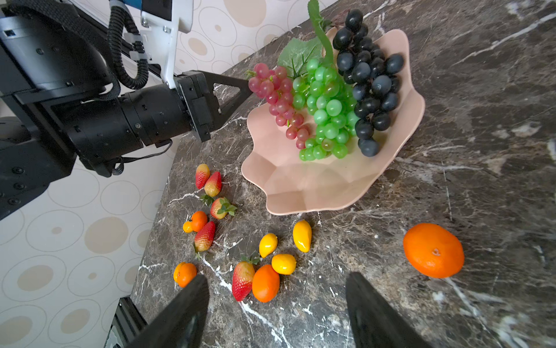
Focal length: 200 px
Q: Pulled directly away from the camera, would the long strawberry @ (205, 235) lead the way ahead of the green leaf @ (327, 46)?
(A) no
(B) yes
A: B
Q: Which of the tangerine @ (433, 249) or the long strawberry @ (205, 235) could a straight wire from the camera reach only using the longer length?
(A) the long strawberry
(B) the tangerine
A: A
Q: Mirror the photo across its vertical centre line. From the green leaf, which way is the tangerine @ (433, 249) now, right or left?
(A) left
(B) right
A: A
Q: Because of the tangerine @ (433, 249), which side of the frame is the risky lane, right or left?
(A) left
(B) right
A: B
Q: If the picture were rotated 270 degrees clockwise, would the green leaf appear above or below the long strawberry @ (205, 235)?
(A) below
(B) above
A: B
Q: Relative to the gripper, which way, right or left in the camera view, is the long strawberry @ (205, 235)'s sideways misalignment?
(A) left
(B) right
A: A
